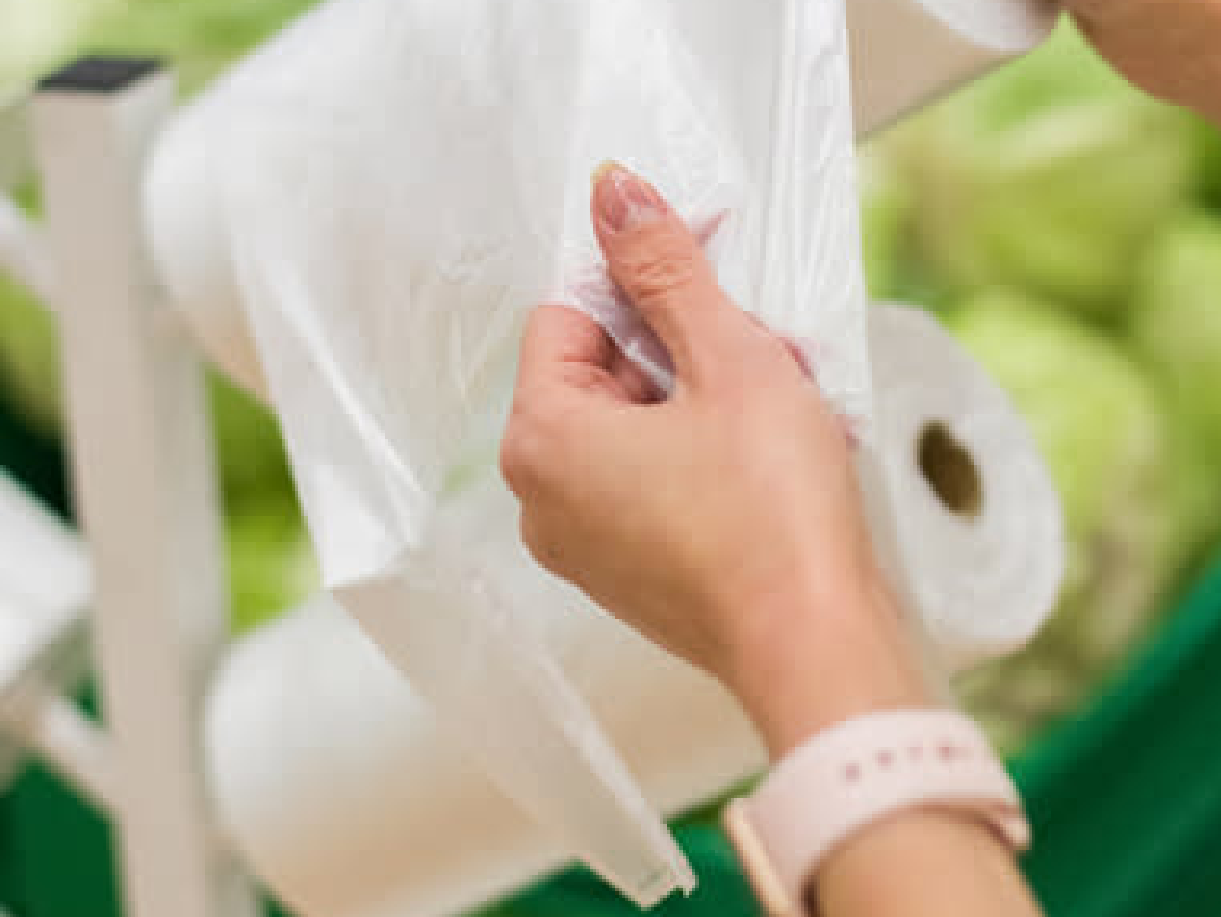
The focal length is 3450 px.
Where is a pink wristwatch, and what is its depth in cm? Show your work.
Position in the image: (860, 799)
Edge pixels: (741, 864), (985, 739)
Size in the image = √((985 − 741)² + (864 − 739)²) = 274 px
Actual size ≈ 6.2 cm
Depth = focal length × actual size ÷ size in the image = 3450 × 6.2 ÷ 274 = 78.1 cm
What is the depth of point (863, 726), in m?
0.78
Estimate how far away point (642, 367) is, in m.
0.87
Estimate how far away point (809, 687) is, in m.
0.79
